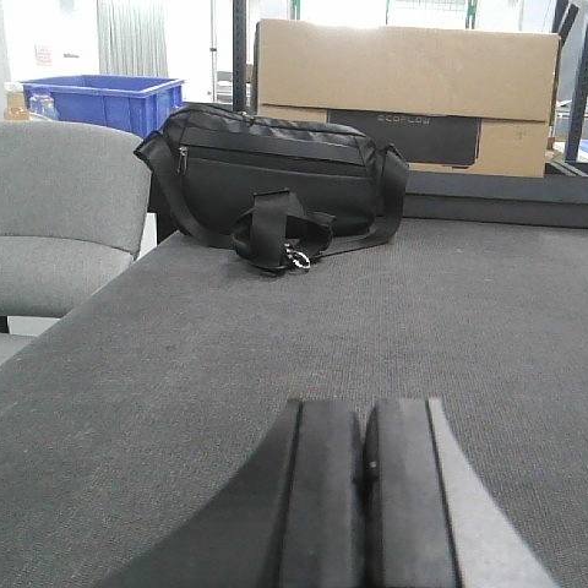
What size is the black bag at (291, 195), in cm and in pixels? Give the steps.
Physical size ≈ 32.0 cm
Endpoints: (155, 174), (401, 212)
Size in the image = √((401 − 155)² + (212 − 174)²) = 249 px
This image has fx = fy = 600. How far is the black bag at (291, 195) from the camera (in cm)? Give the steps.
Distance from the camera = focal length × physical size ÷ size in the image = 600 × 32.0 ÷ 249 = 77.1 cm
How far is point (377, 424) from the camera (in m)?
0.098
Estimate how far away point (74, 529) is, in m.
0.308
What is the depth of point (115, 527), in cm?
31.1
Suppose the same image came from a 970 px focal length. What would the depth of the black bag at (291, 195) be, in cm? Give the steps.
Distance from the camera = focal length × physical size ÷ size in the image = 970 × 32.0 ÷ 249 = 124.7 cm
